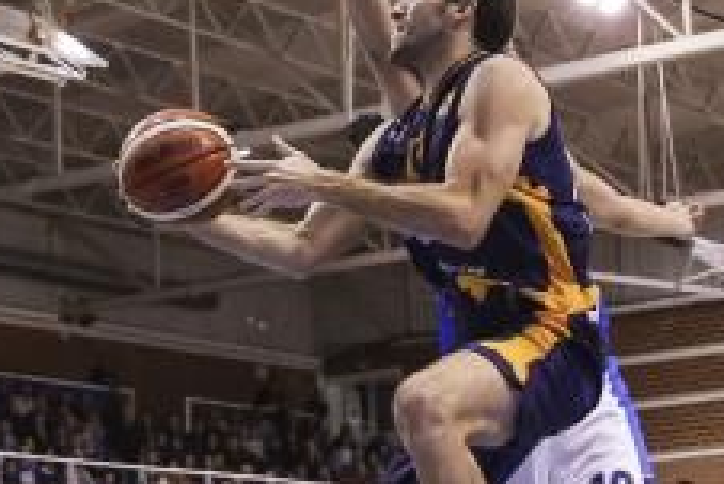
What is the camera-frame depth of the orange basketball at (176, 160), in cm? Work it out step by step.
Edges: (115, 166), (236, 166)
Actual size parallel to the image plane: about 26.9 cm
Size in the image = 236 - 115 = 121 px
Focal length: about 2330 px
Depth = focal length * actual size / size in the image = 2330 * 26.9 / 121 = 518.0 cm
